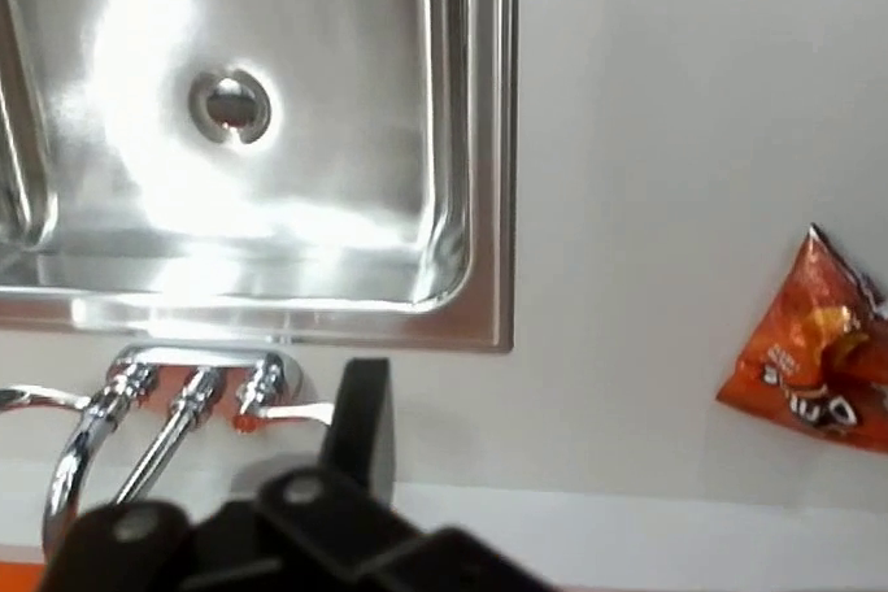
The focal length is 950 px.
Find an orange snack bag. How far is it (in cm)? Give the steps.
Position in the image: (817, 352)
Edges: (799, 431), (878, 290)
Size in the image = sqrt((878 - 799)^2 + (431 - 290)^2) = 162 px
Real size ≈ 11.0 cm
Depth = focal length * real size / size in the image = 950 * 11.0 / 162 = 64.5 cm
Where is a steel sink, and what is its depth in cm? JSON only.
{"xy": [493, 152], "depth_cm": 64.5}
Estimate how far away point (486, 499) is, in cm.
75.8
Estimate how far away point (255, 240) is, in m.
0.78
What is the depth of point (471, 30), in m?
0.61
